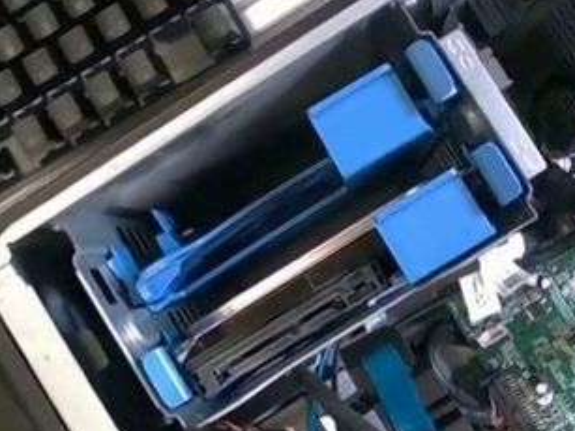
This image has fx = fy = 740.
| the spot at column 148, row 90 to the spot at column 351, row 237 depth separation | 5 inches |
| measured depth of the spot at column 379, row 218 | 8 inches |
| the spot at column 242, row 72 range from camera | 7 inches |
